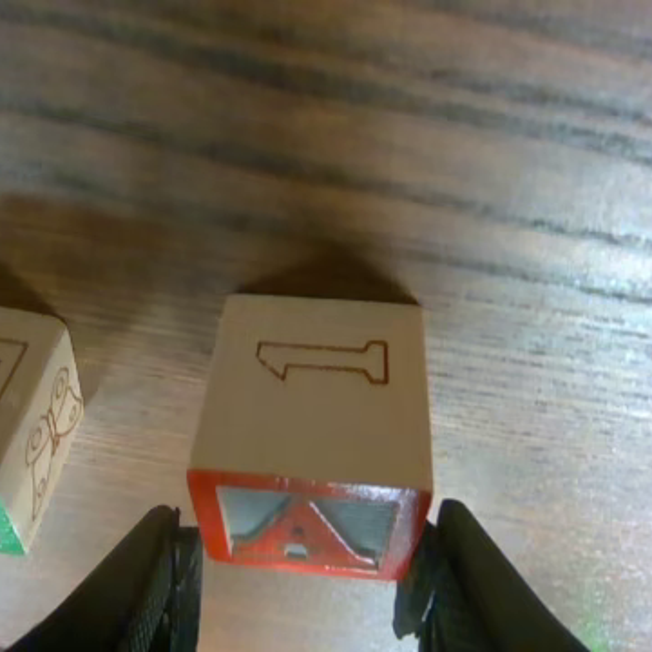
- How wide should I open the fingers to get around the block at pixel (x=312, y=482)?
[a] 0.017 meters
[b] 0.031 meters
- b
